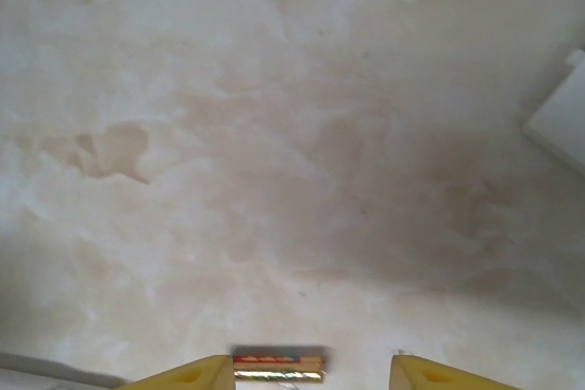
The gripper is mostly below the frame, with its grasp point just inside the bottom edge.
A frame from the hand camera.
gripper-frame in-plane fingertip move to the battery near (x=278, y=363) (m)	left by 0.013, down by 0.051
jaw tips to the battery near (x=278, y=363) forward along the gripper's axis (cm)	5.5
